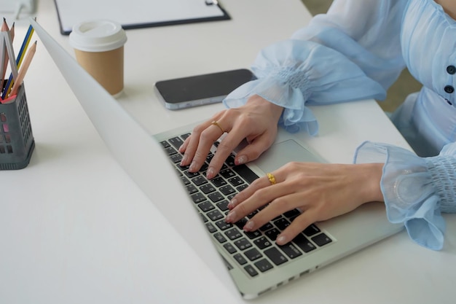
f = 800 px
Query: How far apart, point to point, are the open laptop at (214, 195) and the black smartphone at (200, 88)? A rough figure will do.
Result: About 22 cm.
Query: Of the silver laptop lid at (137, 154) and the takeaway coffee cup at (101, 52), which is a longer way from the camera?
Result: The takeaway coffee cup.
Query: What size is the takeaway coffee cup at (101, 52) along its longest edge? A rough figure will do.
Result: About 10 cm.
